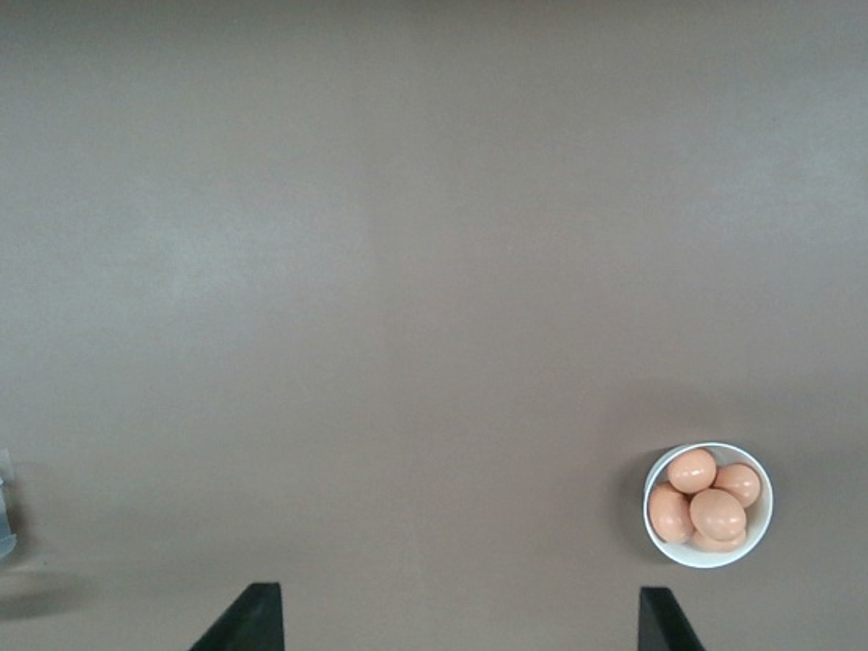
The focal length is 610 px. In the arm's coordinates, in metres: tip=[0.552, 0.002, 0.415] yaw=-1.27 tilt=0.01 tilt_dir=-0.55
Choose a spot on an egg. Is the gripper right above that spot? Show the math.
Egg: at (667, 505)
Going straight down, the gripper lands at: (488, 393)
Offset right in the image ≈ 0.163 m
Offset up in the image ≈ -0.102 m
Image right, in the arm's axes = (cos(yaw), sin(yaw)) = (cos(-1.27), sin(-1.27)) = (0.296, -0.955)
Image up, in the arm's axes = (-sin(yaw), cos(yaw)) = (0.955, 0.296)
Move = offset right × image right + offset up × image up = 0.163 × (0.296, -0.955) + (-0.102) × (0.955, 0.296) = (-0.049, -0.186) m
New position = tip + move = (0.552, 0.002) + (-0.049, -0.186) = (0.503, -0.184) m
Distance to move = √((-0.049)² + (-0.186)²) = 0.192 m
Lined up (within 0.02 m)? 0.192 ≥ 0.02, so no
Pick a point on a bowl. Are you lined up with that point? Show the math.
Bowl: at (685, 552)
Going straight down, the gripper lands at: (488, 393)
Offset right in the image ≈ 0.181 m
Offset up in the image ≈ -0.148 m
Image right, in the arm's axes = (cos(yaw), sin(yaw)) = (cos(-1.27), sin(-1.27)) = (0.296, -0.955)
Image up, in the arm's axes = (-sin(yaw), cos(yaw)) = (0.955, 0.296)
Move = offset right × image right + offset up × image up = 0.181 × (0.296, -0.955) + (-0.148) × (0.955, 0.296) = (-0.088, -0.217) m
New position = tip + move = (0.552, 0.002) + (-0.088, -0.217) = (0.464, -0.215) m
Distance to move = √((-0.088)² + (-0.217)²) = 0.234 m
Lined up (within 0.02 m)? 0.234 ≥ 0.02, so no
